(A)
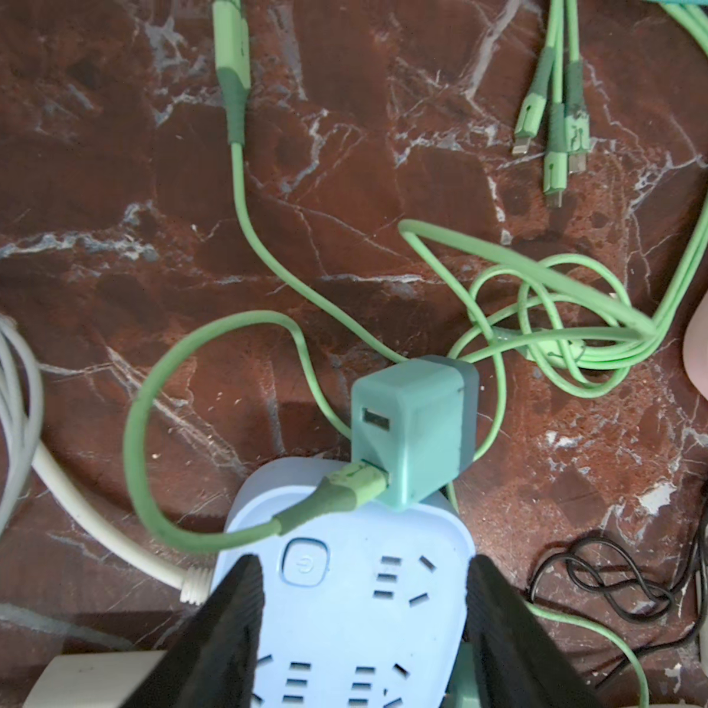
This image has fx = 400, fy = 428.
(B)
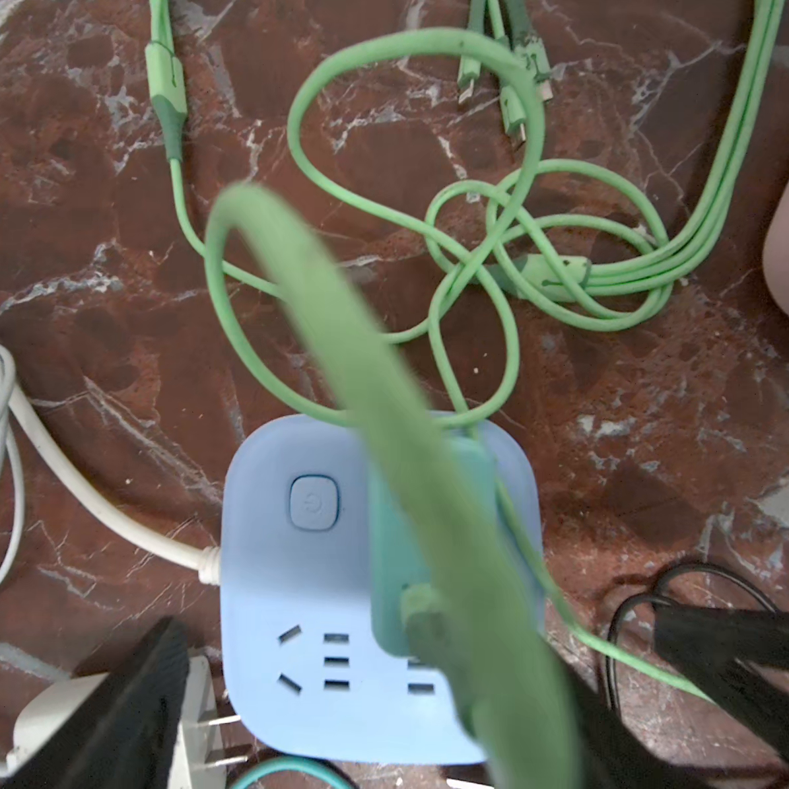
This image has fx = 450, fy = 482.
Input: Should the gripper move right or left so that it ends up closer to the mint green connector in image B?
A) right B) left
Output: B
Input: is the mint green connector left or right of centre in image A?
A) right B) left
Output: A
